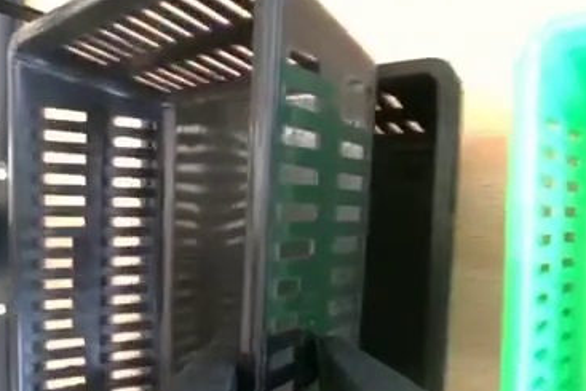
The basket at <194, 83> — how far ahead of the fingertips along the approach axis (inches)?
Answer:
About 3.9 in
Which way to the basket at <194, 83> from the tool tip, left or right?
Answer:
Left
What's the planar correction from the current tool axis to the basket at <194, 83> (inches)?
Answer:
1.0 in left; 2.0 in up
